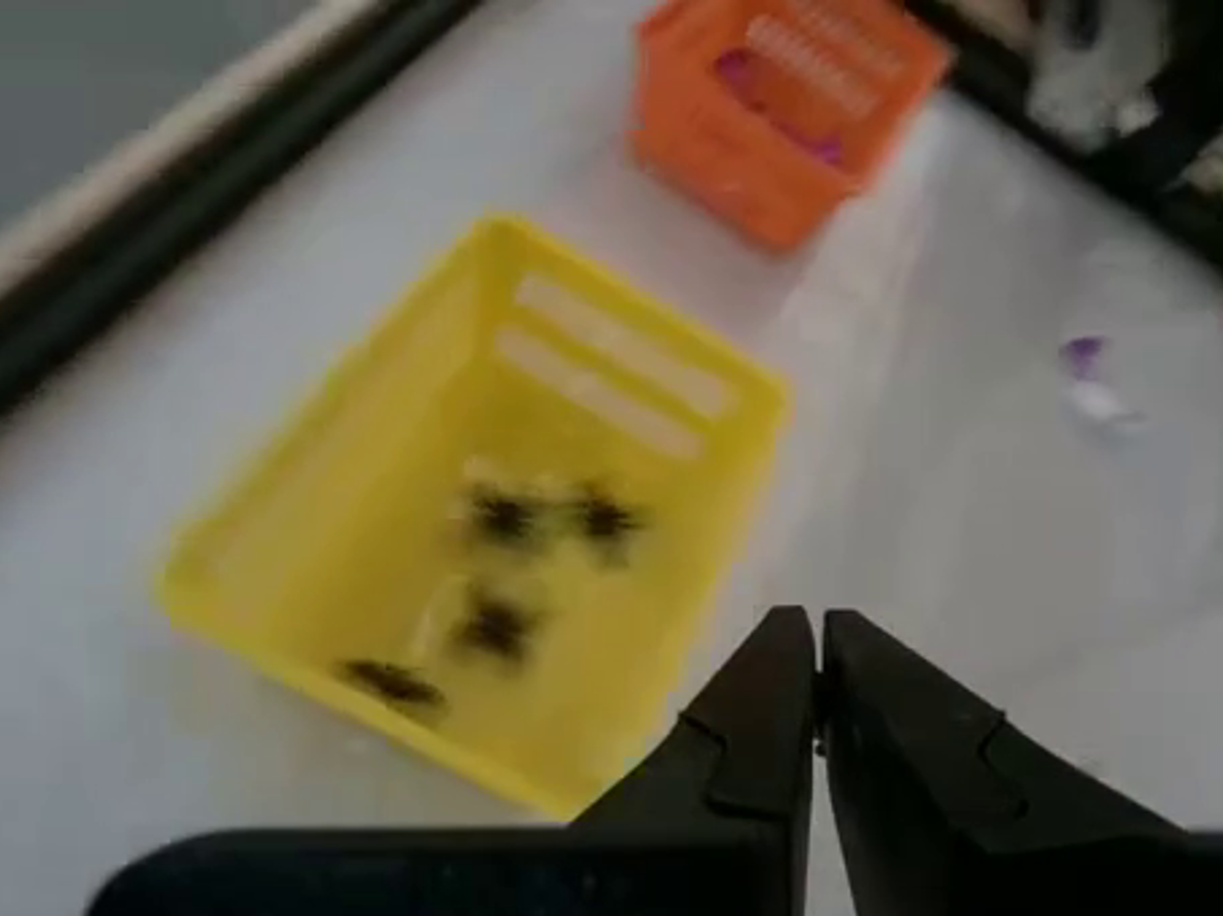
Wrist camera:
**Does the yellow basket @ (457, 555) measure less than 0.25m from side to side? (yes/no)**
yes

